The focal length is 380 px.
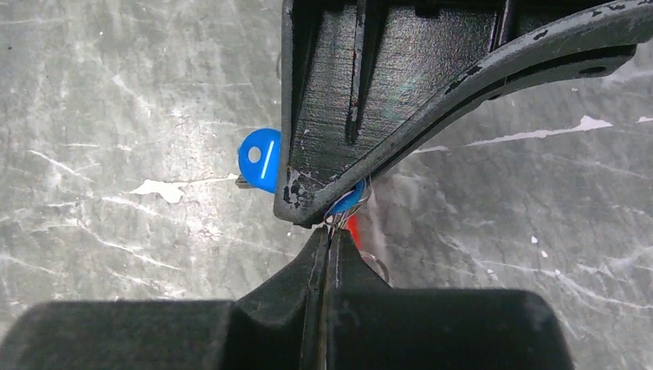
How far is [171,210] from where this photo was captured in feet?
0.836

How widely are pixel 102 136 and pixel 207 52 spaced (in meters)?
0.094

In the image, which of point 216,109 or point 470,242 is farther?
point 216,109

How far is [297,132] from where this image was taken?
0.124 m

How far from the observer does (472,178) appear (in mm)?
244

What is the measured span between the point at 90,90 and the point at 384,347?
1.028 feet

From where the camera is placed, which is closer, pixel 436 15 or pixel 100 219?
pixel 436 15

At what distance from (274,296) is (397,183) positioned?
178mm

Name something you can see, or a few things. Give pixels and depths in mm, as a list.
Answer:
- blue-headed key (258, 159): 138 mm

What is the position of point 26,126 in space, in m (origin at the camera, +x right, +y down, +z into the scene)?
(-0.212, -0.041, 0.276)

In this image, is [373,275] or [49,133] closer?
[373,275]

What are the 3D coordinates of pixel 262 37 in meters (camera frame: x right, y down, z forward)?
(-0.046, -0.107, 0.277)

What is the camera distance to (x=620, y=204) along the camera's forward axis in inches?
9.19

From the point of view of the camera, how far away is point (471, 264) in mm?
233

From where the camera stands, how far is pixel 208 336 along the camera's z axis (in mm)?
32

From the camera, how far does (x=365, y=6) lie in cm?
10.4

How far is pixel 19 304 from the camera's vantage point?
0.249 m

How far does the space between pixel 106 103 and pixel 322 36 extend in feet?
0.724
